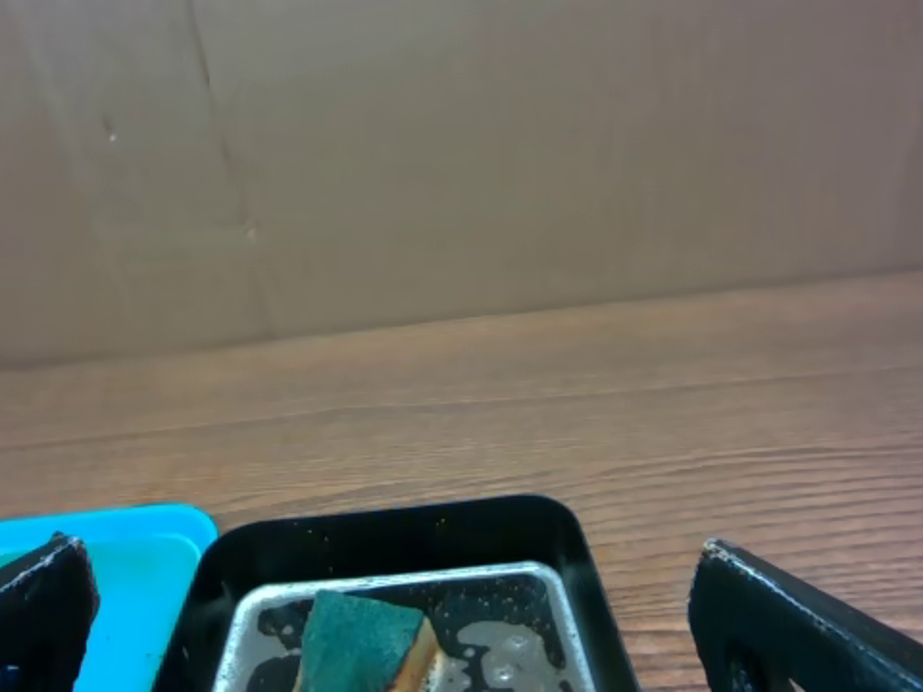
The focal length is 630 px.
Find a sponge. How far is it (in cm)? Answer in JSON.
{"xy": [370, 650], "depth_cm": 26.0}
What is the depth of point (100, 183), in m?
0.585
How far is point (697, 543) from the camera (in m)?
0.325
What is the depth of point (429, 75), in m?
0.531
